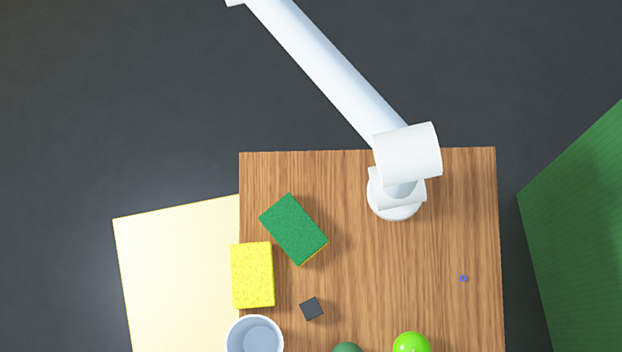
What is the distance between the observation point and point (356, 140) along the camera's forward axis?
243.3 centimetres

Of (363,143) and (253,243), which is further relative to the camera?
(363,143)

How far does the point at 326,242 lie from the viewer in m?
1.472

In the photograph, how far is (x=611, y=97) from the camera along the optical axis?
7.929 ft

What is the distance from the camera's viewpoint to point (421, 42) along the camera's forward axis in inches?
97.28

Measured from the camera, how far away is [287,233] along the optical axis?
4.848 feet

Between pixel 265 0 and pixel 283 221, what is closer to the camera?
pixel 265 0

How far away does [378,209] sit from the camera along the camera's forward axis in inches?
55.27

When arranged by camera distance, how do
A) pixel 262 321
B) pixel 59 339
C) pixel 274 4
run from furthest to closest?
pixel 59 339 > pixel 262 321 > pixel 274 4

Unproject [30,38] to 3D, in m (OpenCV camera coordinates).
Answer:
(-0.785, -0.385, 2.533)

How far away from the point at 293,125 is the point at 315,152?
923 mm

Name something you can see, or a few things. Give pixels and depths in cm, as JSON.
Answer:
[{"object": "block", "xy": [311, 309], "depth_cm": 145.9}]

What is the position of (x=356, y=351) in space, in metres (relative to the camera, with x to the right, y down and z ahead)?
(0.071, 0.276, 1.424)

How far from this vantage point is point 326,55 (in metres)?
1.239

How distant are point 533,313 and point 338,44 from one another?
2.901ft

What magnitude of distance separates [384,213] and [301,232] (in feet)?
0.458

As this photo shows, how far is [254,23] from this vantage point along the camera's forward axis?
250.6 cm

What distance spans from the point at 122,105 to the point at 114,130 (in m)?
0.073
